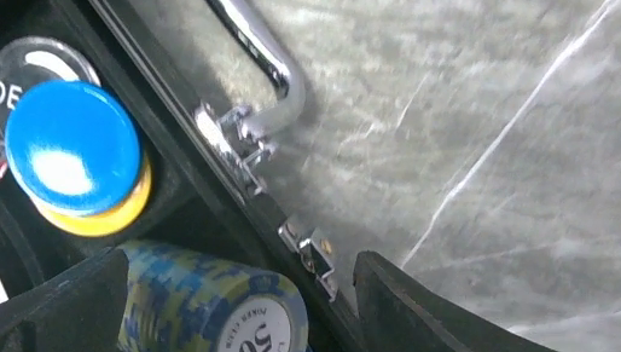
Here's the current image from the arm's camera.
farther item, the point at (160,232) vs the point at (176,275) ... point at (160,232)
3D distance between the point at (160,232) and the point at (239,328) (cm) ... 6.9
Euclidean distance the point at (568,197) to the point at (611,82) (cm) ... 4.0
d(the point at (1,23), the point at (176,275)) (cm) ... 11.9
